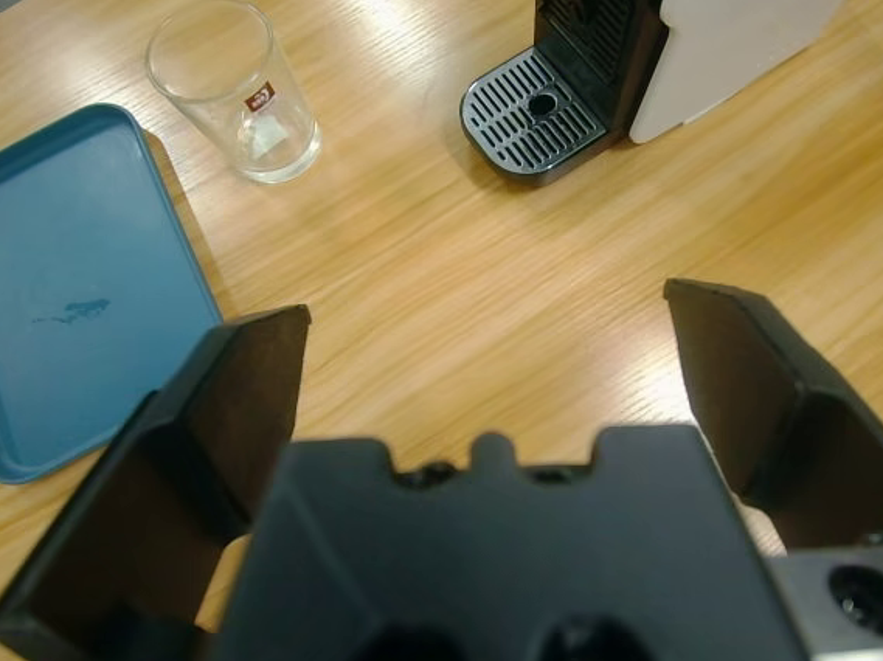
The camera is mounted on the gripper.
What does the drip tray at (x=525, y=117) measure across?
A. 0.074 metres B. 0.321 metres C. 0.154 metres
A
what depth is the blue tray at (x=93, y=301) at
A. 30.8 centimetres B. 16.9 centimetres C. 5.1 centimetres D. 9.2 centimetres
A
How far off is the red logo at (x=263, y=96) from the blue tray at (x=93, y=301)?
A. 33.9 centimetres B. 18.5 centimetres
B
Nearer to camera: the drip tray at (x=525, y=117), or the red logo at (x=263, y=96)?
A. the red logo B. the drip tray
A
